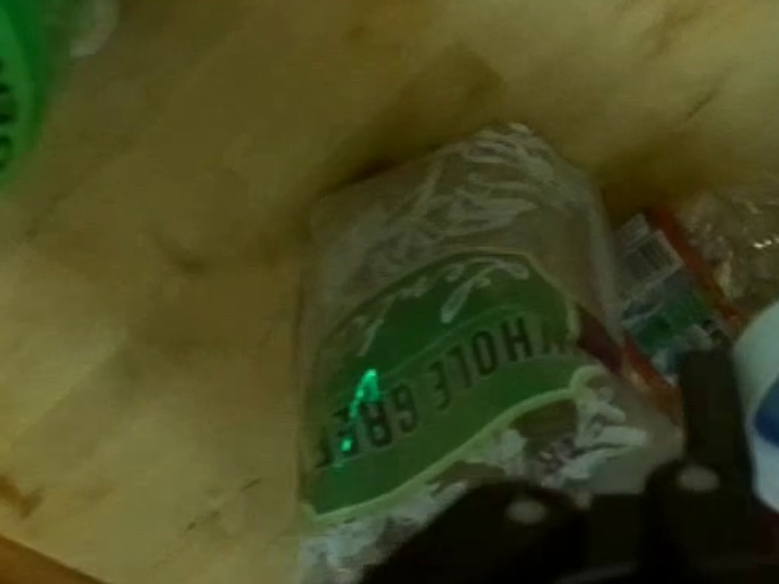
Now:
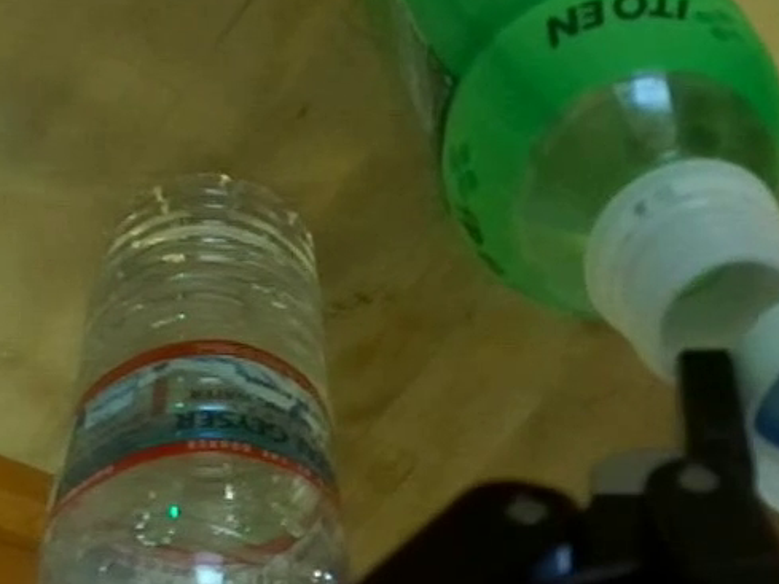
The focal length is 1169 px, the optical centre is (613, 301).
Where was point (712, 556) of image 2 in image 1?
on the gripper
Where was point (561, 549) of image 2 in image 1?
on the gripper
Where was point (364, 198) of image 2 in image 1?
out of view
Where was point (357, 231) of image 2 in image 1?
out of view
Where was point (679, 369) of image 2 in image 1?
on the gripper
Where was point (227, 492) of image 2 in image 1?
out of view
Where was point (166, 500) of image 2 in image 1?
out of view
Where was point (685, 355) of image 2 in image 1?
on the gripper
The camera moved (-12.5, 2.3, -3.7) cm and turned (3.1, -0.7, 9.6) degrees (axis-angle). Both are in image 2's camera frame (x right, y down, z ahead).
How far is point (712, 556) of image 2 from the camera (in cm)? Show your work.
In image 1: it moves with the camera, so can't triangulate
Depth ≈ 10.8 cm
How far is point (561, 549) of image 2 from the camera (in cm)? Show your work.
In image 1: it moves with the camera, so can't triangulate
Depth ≈ 11.6 cm
